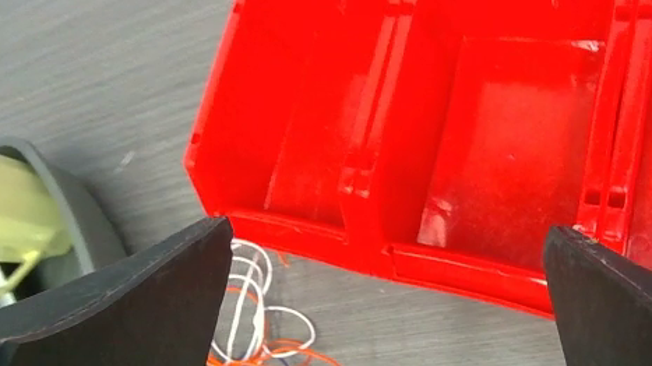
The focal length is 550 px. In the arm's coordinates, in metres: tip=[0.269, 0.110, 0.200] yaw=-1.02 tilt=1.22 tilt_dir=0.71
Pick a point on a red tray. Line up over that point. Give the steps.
Red tray: pixel (409, 113)
Going straight down, the gripper lands at: (506, 294)
Offset right in the image: about -0.044 m
Offset up in the image: about 0.100 m
Image right, in the arm's axes = (cos(yaw), sin(yaw)) = (cos(-1.02), sin(-1.02)) = (0.523, -0.852)
Image up, in the arm's axes = (-sin(yaw), cos(yaw)) = (0.852, 0.523)
Move = offset right * image right + offset up * image up = -0.044 * (0.523, -0.852) + 0.100 * (0.852, 0.523) = (0.062, 0.090) m
Target = tip + move = (0.269, 0.110) + (0.062, 0.090) = (0.331, 0.200) m
Length of the move = sqrt(0.062^2 + 0.090^2) = 0.109 m
Lined up before moving (within 0.02 m)? 0.109 >= 0.02, so no
